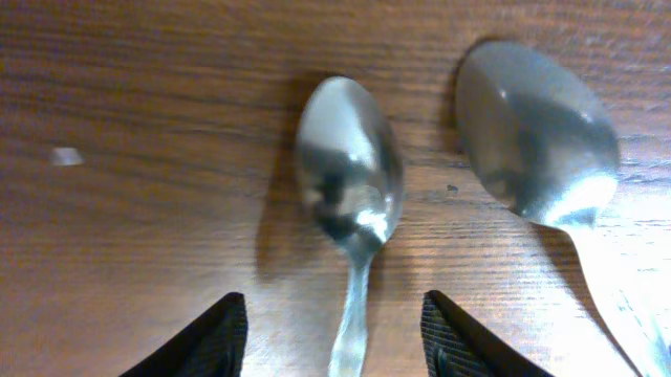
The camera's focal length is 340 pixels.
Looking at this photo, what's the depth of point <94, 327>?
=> Approx. 11.5 cm.
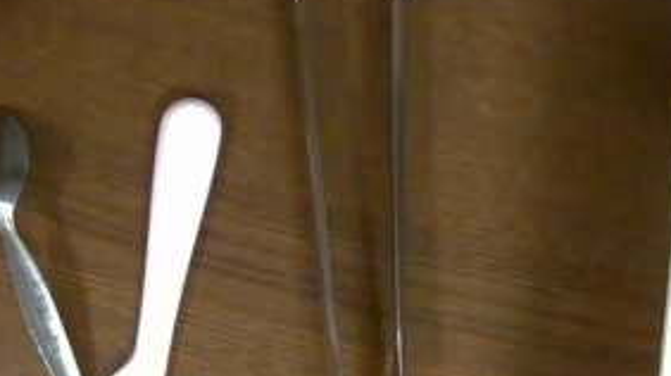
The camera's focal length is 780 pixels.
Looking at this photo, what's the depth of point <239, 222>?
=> Approx. 27.6 cm.
